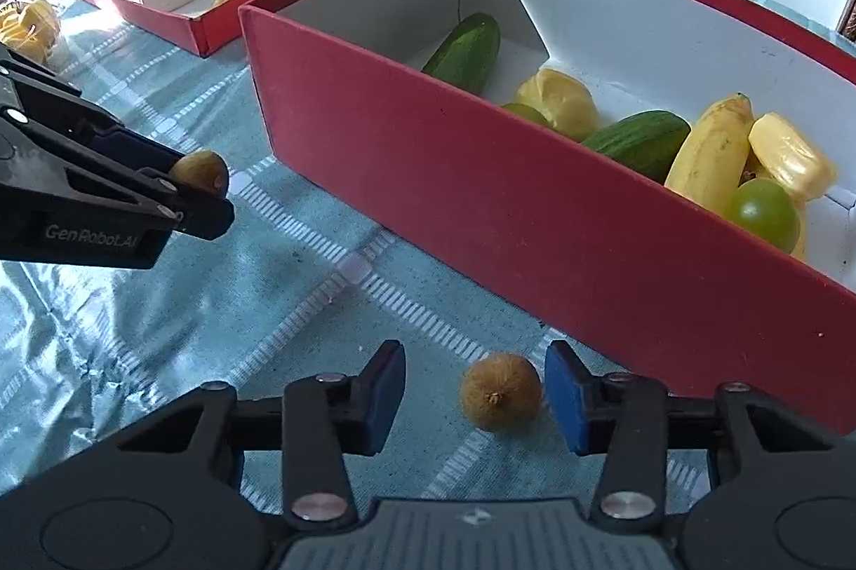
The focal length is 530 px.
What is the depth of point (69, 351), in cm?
19.3
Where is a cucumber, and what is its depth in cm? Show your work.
Pixel: (462, 59)
Edge pixels: (445, 38), (494, 62)
Span in pixels = sqrt((494 - 445)^2 + (62 - 38)^2) = 55 px
True span ≈ 3.2 cm
Depth = focal length * true span / span in pixels = 530 * 3.2 / 55 = 30.8 cm
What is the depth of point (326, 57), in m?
0.19
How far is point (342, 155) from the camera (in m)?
0.23
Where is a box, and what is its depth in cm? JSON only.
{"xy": [594, 249], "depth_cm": 17.0}
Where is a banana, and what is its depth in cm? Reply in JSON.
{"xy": [708, 167], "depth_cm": 22.4}
